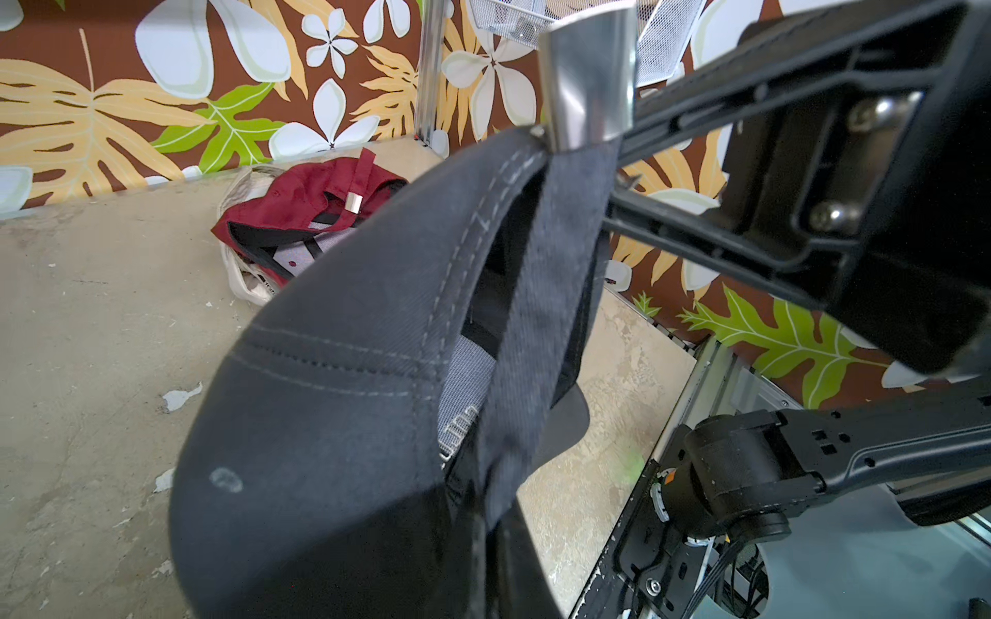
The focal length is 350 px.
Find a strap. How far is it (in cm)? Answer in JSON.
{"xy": [579, 177], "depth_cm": 7.6}
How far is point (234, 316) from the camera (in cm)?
39.8
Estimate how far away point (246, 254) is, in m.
0.306
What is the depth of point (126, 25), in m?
0.416
